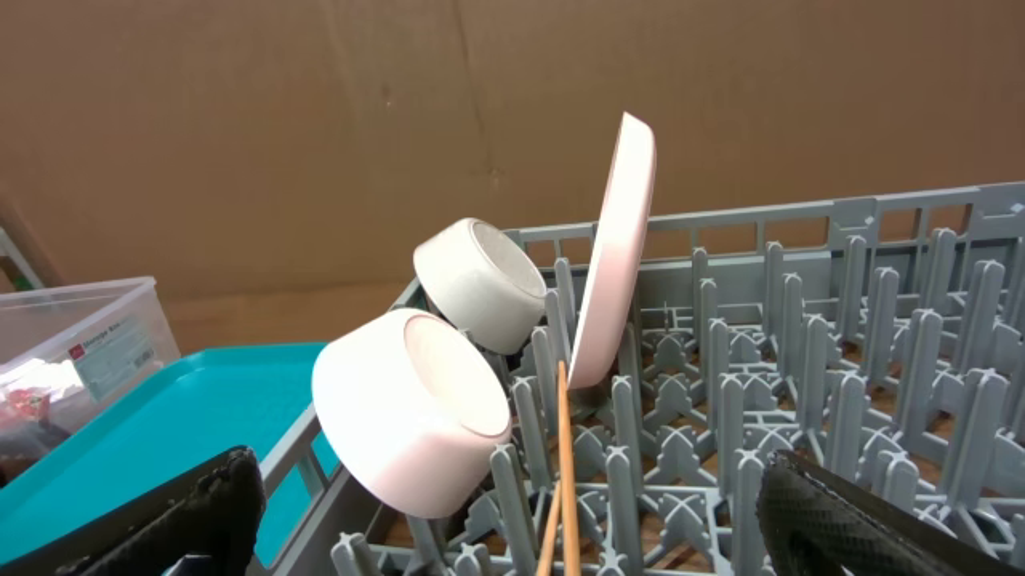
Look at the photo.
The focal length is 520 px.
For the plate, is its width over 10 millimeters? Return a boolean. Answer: True
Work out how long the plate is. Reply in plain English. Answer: It comes to about 155 millimeters.
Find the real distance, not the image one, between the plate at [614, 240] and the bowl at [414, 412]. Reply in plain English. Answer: It's about 133 millimeters.
